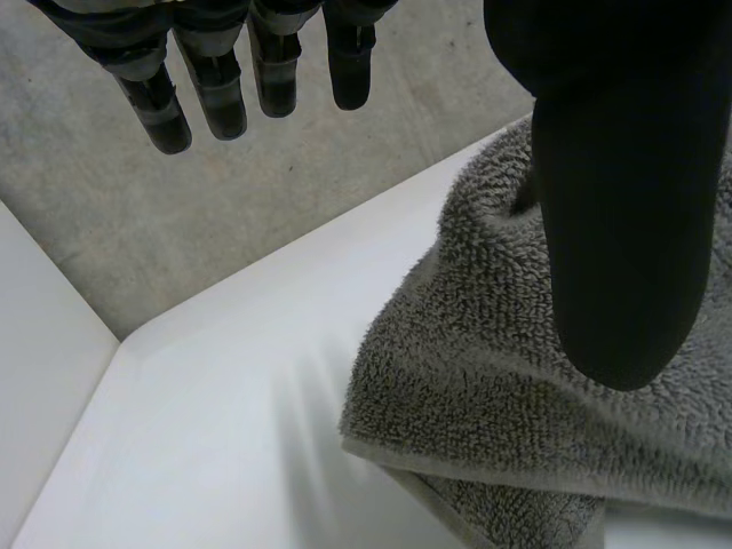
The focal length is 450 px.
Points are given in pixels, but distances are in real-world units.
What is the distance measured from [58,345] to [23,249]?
0.144 m

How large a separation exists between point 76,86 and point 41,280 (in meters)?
0.256

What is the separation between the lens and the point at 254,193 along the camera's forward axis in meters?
0.677

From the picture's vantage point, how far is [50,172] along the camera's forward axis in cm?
59.9

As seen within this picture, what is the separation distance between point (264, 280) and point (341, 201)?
0.597 feet

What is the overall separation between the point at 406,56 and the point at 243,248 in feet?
1.259

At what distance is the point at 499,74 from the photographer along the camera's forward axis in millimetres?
718

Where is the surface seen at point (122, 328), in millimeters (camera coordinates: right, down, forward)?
(-374, 77, 683)

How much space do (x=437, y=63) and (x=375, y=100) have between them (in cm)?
11.3

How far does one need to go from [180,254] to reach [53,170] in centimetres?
19.4

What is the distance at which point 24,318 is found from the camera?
504 mm

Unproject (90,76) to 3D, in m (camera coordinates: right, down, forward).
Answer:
(-0.358, -0.263, 0.577)

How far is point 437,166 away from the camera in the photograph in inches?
28.42

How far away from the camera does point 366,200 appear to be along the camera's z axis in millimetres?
724

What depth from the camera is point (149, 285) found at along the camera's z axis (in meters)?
0.678

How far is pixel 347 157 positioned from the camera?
0.696 m

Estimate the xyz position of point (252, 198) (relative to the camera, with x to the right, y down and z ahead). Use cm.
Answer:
(-17.4, -12.1, 67.8)

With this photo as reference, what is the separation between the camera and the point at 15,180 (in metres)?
0.591

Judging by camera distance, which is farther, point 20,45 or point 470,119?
point 470,119
